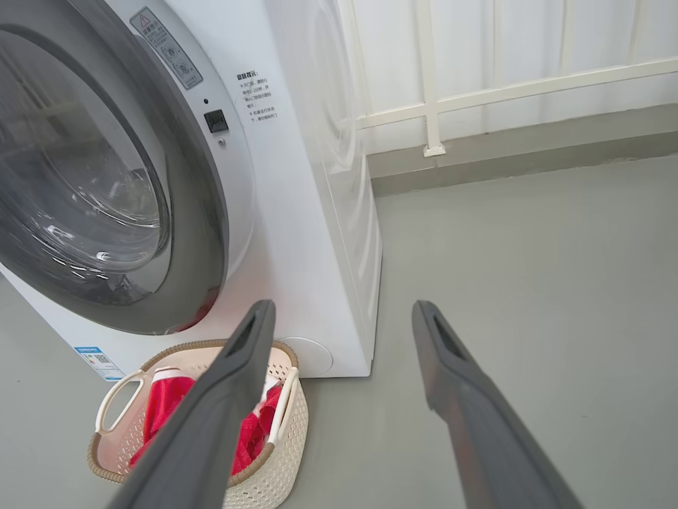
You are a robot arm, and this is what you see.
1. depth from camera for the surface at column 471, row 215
951 mm
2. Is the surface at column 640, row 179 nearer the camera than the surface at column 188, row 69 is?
nope
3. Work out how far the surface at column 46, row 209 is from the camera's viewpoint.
503 mm
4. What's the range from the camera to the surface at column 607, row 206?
839 mm
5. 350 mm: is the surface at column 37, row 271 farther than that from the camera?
yep
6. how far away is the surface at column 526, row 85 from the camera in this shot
1069 mm
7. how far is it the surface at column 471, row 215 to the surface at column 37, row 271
940 mm
